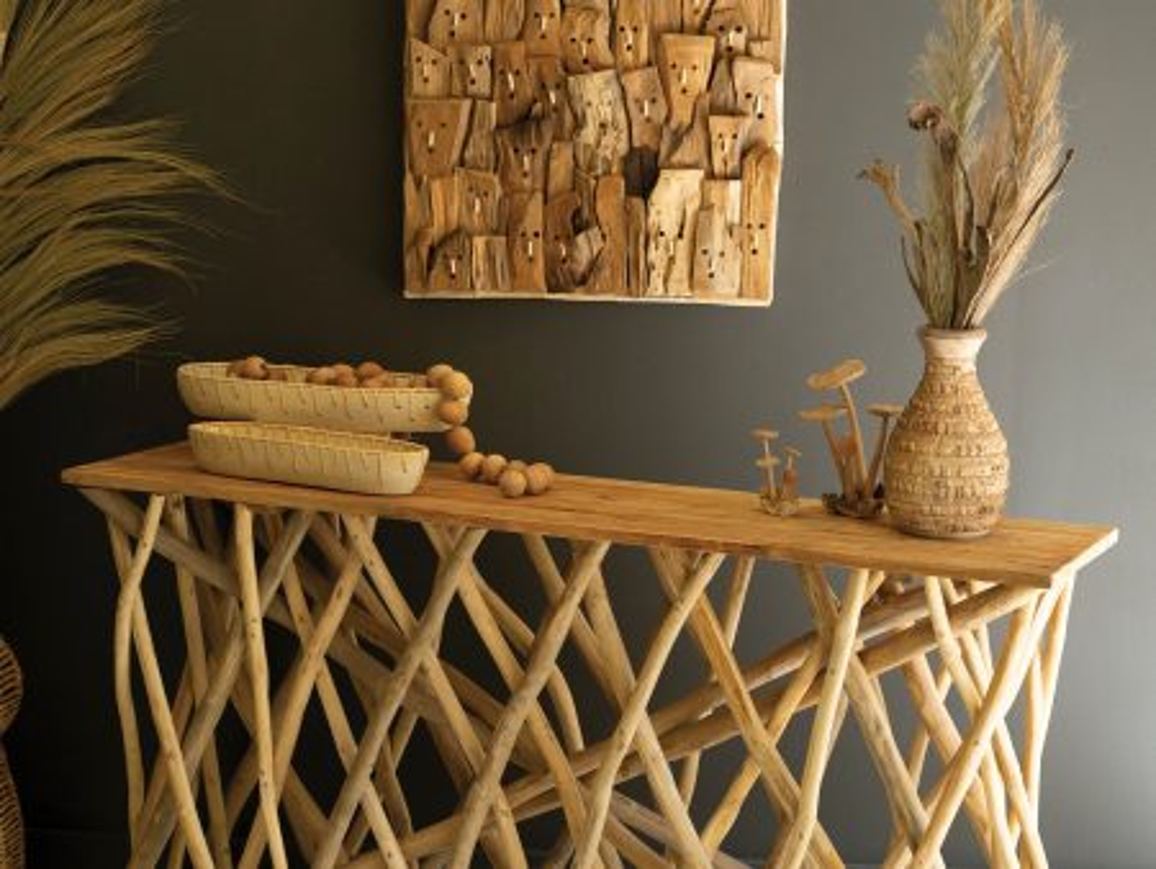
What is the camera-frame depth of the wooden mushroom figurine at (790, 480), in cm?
269.1
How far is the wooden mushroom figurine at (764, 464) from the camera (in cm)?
272.0
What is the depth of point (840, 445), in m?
2.674
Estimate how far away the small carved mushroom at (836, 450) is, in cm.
269.5
